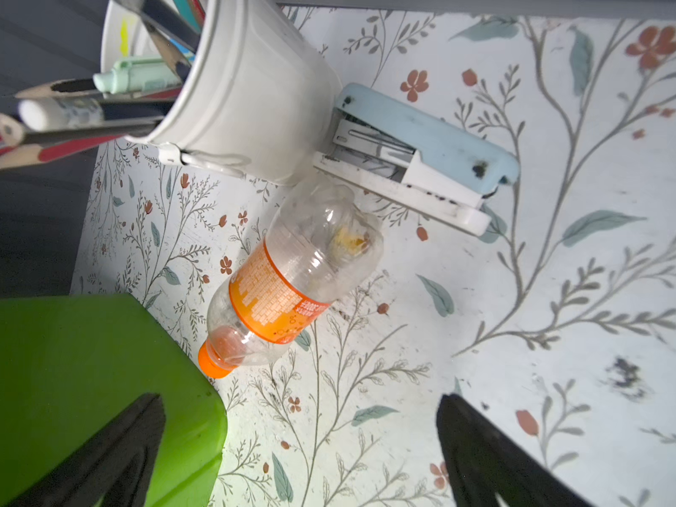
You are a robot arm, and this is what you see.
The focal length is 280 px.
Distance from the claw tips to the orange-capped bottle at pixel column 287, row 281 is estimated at 6.8 centimeters.
